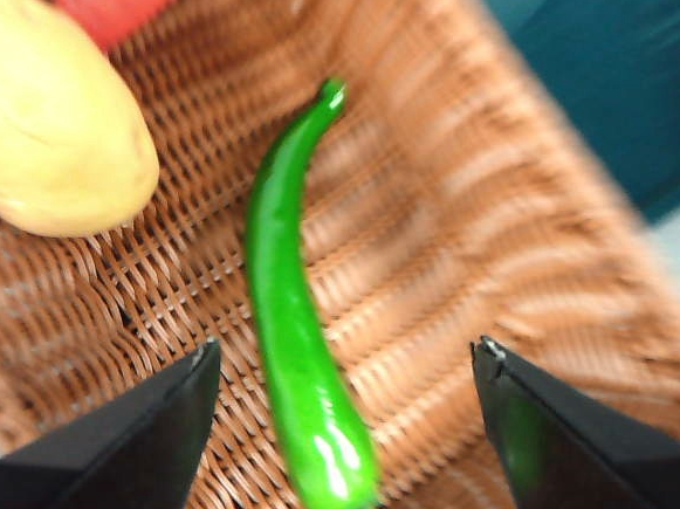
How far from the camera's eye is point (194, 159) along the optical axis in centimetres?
22.3

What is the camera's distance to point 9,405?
15.8 centimetres

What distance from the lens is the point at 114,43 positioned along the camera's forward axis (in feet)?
0.69

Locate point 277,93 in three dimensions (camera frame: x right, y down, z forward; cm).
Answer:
(-2.7, -7.0, 23.0)

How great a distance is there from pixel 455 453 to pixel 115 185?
163 millimetres

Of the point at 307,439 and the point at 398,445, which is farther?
the point at 398,445

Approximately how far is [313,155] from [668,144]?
6.41 inches

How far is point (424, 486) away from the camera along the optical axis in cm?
21.0

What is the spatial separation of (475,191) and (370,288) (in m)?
0.06

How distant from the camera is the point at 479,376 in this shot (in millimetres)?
130

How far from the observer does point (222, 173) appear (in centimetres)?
22.4

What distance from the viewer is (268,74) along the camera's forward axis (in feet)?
0.76

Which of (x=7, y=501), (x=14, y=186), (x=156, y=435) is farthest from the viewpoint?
(x=14, y=186)

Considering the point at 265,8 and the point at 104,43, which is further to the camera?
the point at 265,8

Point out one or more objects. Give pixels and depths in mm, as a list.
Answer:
- green pepper (294, 318): 190 mm

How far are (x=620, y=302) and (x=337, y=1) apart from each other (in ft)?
0.52

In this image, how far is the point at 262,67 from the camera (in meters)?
0.23

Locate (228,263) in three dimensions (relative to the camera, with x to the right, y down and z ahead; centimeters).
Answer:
(-4.6, 0.4, 21.8)
